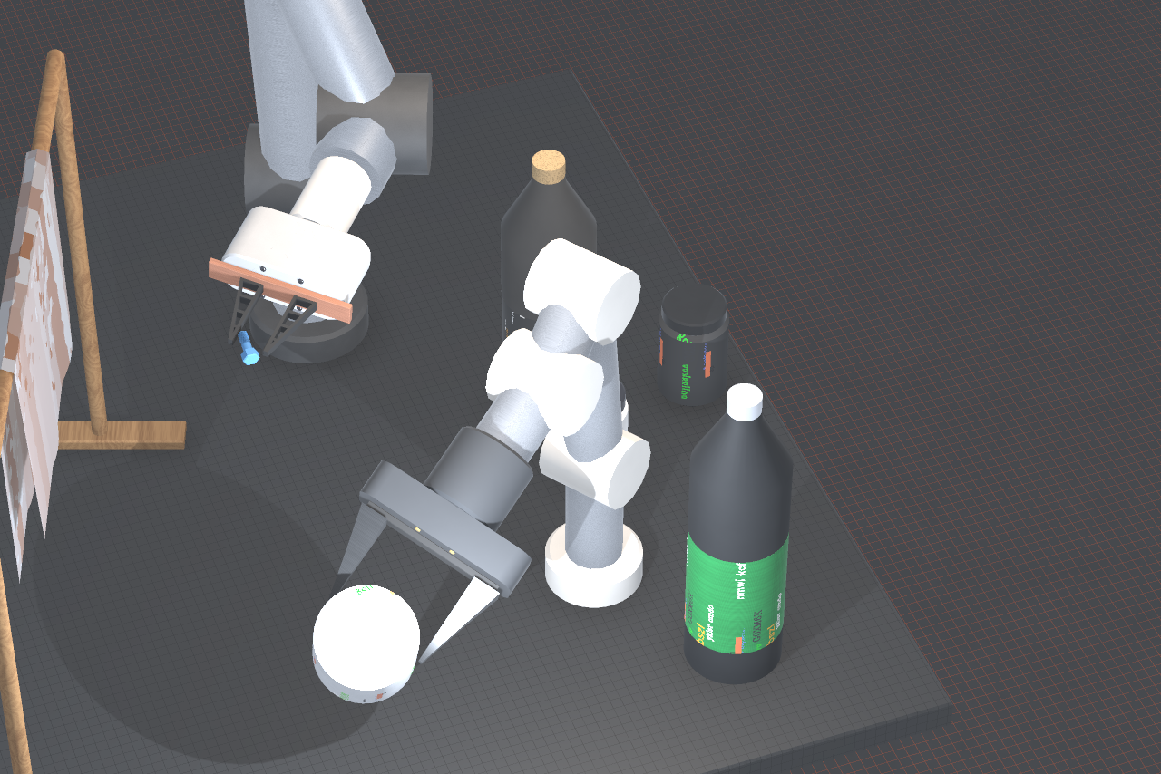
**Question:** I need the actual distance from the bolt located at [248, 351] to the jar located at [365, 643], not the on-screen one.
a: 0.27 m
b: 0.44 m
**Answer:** a

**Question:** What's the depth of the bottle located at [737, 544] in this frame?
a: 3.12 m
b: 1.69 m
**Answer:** a

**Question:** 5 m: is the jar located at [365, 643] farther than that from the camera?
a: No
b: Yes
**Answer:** a

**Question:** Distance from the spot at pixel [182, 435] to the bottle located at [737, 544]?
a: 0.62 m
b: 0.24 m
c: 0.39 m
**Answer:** a

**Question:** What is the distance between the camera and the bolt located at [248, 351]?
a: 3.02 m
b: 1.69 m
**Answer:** a

